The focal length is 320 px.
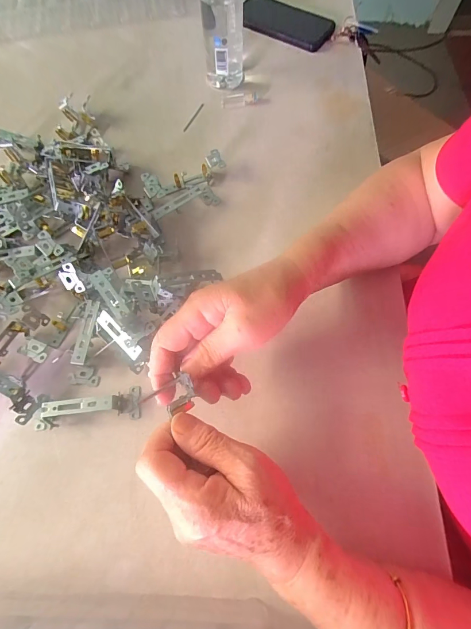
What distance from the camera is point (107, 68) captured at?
0.510 metres

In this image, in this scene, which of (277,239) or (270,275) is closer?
(270,275)

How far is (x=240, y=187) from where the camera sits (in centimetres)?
42.3

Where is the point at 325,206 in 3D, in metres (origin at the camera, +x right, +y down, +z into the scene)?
(0.114, -0.136, 0.402)

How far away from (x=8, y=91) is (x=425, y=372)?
0.695m

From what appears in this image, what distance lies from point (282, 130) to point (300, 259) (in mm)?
297

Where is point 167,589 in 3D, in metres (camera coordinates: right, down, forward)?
(-0.058, 0.234, 0.272)

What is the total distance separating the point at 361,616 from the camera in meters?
0.204

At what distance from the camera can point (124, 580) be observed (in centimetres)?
27.4

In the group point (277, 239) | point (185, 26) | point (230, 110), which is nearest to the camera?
point (277, 239)

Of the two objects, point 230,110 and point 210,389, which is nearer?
point 210,389

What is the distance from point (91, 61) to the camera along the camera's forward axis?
0.511 metres

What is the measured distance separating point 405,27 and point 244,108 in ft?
7.326

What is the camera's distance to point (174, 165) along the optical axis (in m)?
0.444

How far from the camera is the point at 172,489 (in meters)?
0.202

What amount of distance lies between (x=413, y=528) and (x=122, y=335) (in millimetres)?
317

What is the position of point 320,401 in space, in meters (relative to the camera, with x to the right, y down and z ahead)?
(0.085, 0.087, 0.321)

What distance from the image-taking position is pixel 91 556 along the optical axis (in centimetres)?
28.2

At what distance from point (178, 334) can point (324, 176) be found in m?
0.319

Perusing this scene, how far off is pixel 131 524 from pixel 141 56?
643 mm

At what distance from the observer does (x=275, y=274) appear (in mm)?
251

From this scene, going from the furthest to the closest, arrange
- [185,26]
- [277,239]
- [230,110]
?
[185,26] → [230,110] → [277,239]

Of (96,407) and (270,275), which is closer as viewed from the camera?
(270,275)
